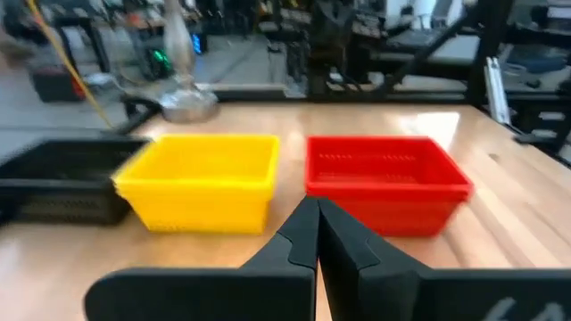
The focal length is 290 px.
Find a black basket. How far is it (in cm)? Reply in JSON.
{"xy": [56, 184], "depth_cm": 28.4}
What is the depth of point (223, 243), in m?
0.294
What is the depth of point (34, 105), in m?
3.277
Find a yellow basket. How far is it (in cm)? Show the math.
Pixel: (194, 184)
Edge pixels: (114, 181), (274, 184)
Span in pixels = sqrt((274 - 114)**2 + (184 - 181)**2) = 160 px
True span ~ 14.9 cm
Distance = focal length * true span / span in pixels = 290 * 14.9 / 160 = 27.0 cm
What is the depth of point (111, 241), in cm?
30.1
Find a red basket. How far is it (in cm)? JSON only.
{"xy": [391, 177], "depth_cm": 36.4}
